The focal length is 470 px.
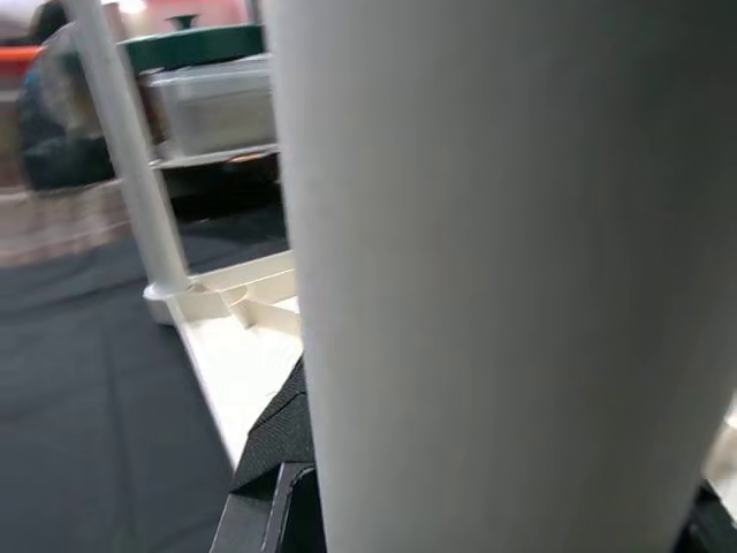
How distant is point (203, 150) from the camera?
83.6 cm

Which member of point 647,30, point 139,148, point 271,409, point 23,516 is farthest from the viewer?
point 139,148

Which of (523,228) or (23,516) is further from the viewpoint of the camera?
(23,516)

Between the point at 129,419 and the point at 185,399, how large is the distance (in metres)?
0.048

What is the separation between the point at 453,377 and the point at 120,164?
49.8 cm

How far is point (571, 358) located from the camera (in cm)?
4.3

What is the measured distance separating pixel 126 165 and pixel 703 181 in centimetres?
50.8

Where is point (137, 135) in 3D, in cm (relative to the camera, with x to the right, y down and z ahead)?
(-22.4, -13.3, 45.6)

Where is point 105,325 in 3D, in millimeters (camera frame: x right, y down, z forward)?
(-301, 63, 537)

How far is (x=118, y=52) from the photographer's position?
0.425 m

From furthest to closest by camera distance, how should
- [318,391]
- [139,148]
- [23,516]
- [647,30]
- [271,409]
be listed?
[139,148] → [23,516] → [271,409] → [318,391] → [647,30]

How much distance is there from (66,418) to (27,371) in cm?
10.3

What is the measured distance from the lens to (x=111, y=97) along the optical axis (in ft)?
1.423

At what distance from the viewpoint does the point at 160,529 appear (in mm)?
313

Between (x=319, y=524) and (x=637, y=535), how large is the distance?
0.131 ft

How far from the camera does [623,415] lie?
45 millimetres

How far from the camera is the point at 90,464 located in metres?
0.364

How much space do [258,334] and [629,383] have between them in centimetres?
43.7

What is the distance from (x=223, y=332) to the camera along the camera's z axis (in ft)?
1.511

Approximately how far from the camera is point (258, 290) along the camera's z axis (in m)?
0.533

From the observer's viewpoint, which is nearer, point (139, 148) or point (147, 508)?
point (147, 508)

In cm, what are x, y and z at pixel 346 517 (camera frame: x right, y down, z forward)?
(-0.3, 3.1, 5.8)
